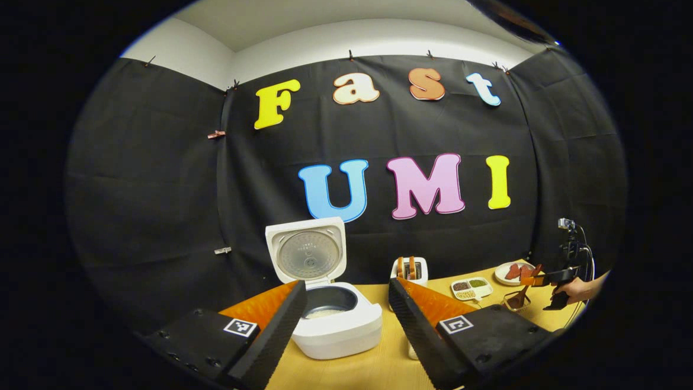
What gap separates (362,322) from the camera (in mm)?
306

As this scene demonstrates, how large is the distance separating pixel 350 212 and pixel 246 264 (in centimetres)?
69.8

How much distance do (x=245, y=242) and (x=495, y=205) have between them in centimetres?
135.7

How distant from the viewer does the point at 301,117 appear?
2.929ft

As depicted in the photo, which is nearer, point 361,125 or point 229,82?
point 361,125

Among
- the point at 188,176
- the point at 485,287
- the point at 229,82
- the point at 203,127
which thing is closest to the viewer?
the point at 485,287

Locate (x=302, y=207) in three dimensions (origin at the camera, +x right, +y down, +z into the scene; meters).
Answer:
(-0.218, 0.072, 0.917)

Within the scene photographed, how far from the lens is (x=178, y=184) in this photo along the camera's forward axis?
646 millimetres

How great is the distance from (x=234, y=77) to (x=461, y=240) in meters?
1.865

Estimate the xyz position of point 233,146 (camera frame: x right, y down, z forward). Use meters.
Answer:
(-0.666, -0.324, 0.939)

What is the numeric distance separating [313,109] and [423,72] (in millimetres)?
662

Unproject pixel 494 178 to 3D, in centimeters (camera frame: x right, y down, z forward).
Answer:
(74.6, -9.2, 73.4)

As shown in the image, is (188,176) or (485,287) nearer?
(485,287)

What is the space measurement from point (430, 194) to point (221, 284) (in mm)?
1202

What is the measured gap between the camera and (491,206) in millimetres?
744

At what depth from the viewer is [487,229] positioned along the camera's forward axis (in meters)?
0.750

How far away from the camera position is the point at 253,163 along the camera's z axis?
93.2 centimetres

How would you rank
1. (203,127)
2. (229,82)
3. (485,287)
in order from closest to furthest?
(485,287) < (203,127) < (229,82)

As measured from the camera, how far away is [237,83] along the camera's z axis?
3.092ft

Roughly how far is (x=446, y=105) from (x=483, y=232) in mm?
748

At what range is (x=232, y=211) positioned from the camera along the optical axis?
0.929 m

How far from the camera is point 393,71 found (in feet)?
2.612

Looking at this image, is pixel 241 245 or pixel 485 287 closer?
pixel 485 287
